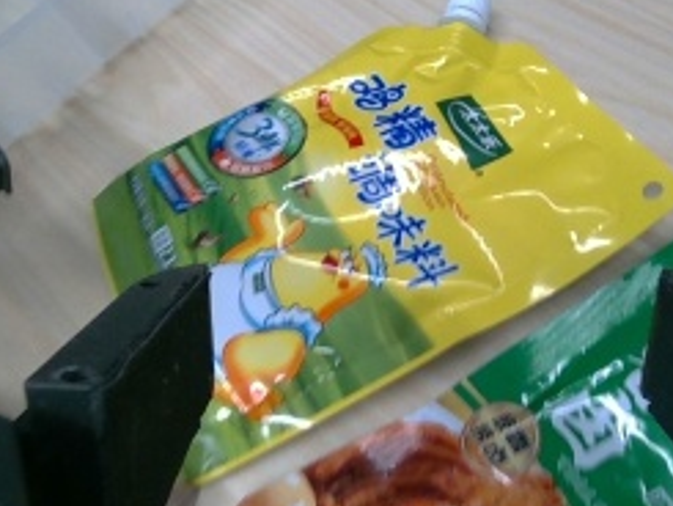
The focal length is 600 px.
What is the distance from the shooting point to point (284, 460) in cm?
21.2

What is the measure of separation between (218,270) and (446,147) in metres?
0.100

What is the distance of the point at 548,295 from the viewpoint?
20.2 centimetres

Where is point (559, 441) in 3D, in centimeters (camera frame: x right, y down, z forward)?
(7.0, 5.9, 18.4)

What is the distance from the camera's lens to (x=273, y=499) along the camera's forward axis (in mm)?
200

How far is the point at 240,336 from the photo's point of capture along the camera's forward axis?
0.214 metres

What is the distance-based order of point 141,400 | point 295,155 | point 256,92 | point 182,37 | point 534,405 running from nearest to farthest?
point 141,400 → point 534,405 → point 295,155 → point 256,92 → point 182,37

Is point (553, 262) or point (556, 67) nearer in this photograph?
point (553, 262)

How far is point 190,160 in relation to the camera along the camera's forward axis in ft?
0.824

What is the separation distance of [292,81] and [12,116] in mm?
131

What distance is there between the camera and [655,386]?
93mm

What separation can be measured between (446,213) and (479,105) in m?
0.052

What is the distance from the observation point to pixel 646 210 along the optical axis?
0.198m

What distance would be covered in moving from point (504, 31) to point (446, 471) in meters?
0.197

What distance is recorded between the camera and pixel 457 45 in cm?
25.4

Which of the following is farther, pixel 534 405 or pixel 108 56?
pixel 108 56

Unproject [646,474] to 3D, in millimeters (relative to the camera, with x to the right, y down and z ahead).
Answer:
(94, 67, 174)

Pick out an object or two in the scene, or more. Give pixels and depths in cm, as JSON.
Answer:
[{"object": "pouch", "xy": [380, 213], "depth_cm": 22.7}]
